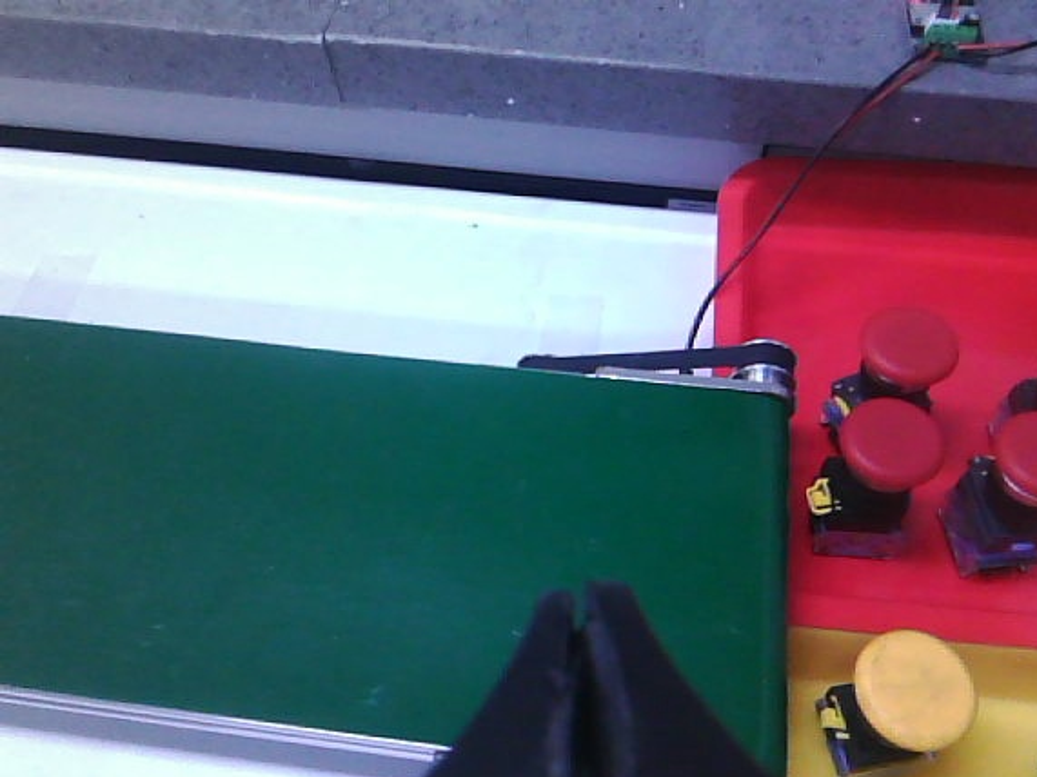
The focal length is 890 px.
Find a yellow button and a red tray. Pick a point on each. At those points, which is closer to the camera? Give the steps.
Yellow button: pixel (914, 685), depth ≈ 28.6 cm
Red tray: pixel (1014, 253), depth ≈ 47.6 cm
Compare the depths: 28.6 < 47.6
Answer: yellow button
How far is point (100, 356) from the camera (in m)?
0.368
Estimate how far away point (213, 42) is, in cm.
44.2
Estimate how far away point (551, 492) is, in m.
0.333
